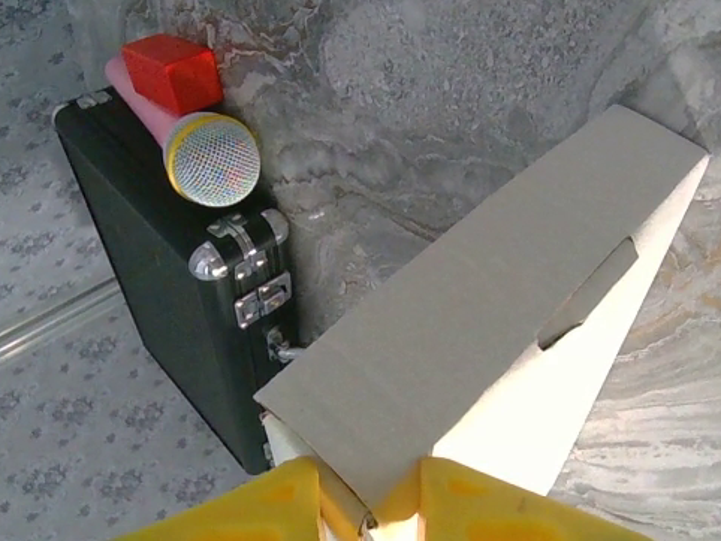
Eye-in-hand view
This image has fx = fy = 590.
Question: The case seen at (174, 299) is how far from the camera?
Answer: 15.7 in

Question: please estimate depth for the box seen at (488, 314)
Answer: 4.3 in

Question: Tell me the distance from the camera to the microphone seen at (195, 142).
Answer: 12.3 in

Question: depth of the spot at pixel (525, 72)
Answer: 7.1 in

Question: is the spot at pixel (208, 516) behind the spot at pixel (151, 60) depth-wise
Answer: No

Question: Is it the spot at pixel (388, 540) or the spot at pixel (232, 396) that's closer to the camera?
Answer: The spot at pixel (388, 540)

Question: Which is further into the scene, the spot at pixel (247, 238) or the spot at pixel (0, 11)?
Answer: The spot at pixel (0, 11)

